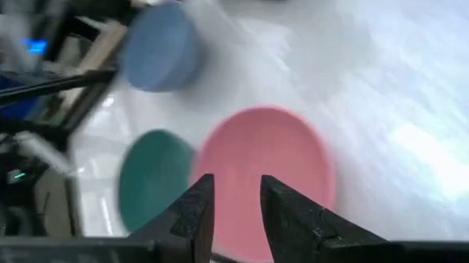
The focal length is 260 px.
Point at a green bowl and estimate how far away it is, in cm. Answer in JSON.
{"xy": [156, 168], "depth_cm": 40.2}
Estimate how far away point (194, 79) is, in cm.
44.5
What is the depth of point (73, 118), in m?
0.657
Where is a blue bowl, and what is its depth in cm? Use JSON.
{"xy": [165, 50], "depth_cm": 46.1}
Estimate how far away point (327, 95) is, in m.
0.309
